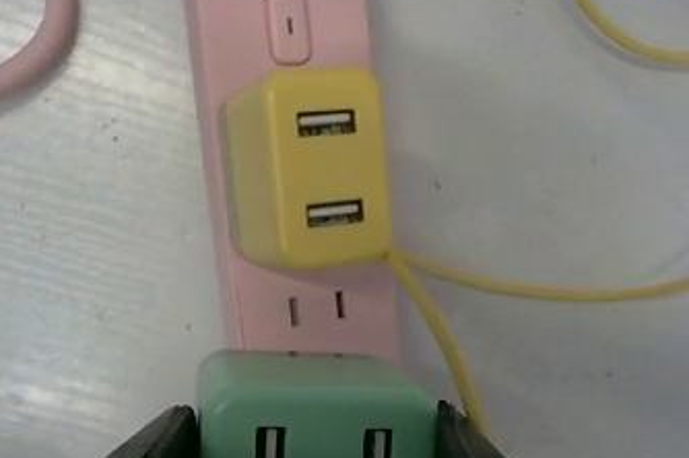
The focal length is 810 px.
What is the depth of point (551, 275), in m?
0.25
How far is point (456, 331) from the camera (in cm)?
25.0
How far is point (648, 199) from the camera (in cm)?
25.1
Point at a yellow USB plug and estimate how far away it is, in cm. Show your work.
Position in the image: (306, 137)
Endpoints: (298, 71), (315, 267)
Apparent span = sqrt((315 - 298)^2 + (267 - 71)^2) = 197 px
Actual span ≈ 3.8 cm
Distance = focal length * actual span / apparent span = 810 * 3.8 / 197 = 15.6 cm
